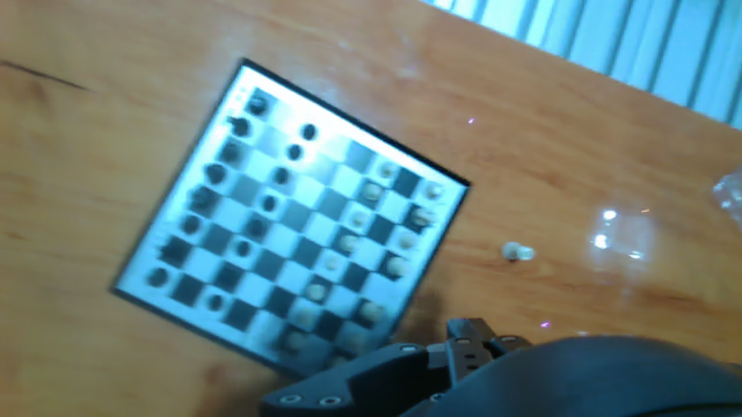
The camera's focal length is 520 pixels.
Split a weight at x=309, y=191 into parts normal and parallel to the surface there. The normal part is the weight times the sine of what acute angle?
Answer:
~90°
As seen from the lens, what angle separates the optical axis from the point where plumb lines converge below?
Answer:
~8°
